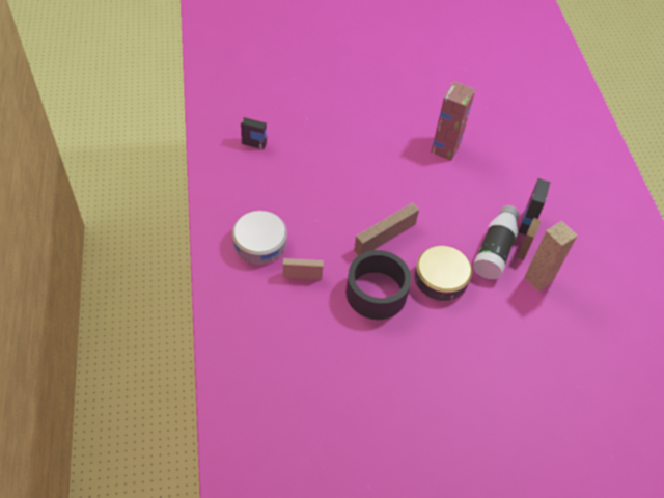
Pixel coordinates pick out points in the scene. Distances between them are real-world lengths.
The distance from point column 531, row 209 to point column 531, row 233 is 47 mm.
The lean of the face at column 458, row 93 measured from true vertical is 90 degrees.
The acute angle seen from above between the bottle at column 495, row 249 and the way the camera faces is 19 degrees.
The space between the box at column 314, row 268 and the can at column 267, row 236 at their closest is 22 mm.
